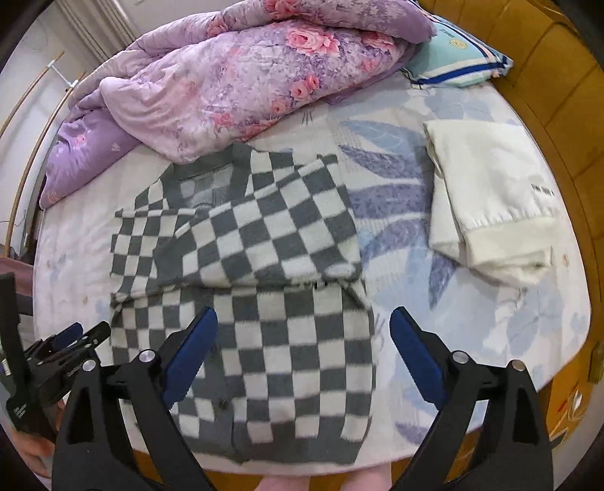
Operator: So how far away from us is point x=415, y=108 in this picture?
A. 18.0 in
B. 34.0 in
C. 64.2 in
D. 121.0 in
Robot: A.
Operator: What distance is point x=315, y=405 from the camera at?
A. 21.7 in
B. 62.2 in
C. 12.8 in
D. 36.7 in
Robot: C.
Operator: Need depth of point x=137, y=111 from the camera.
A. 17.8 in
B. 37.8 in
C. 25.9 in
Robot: A.
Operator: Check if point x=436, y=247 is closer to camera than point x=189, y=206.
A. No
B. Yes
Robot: B.
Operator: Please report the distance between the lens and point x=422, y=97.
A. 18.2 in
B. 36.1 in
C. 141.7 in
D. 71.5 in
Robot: A.
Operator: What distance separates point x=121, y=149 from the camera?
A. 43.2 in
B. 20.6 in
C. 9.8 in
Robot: B.
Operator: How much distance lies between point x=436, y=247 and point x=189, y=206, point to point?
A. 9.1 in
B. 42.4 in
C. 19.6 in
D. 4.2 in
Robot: C.
